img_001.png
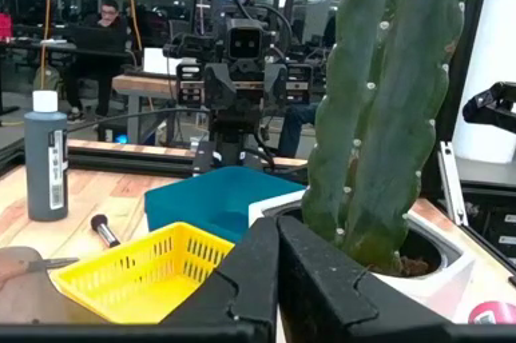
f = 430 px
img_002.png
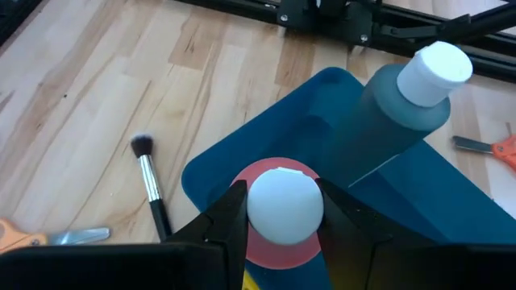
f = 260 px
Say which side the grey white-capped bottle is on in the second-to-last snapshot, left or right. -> left
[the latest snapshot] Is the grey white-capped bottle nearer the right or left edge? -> right
